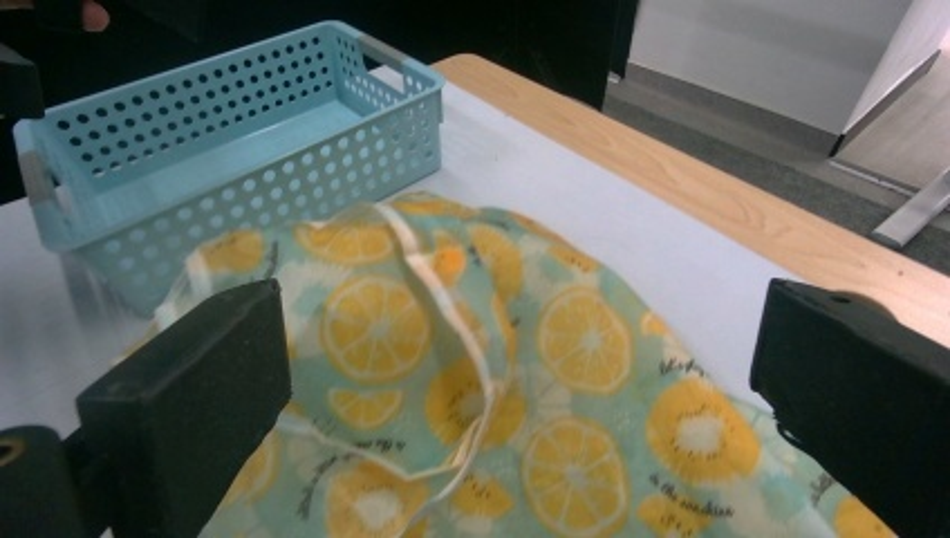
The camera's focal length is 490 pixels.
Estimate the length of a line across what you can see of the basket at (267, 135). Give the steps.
Real size ≈ 28.2 cm
Opposite edges: (41, 231), (441, 98)
Apparent size = √((441 - 41)² + (231 - 98)²) = 422 px
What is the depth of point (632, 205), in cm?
39.2
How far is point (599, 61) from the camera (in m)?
1.385
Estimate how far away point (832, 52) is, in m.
1.323
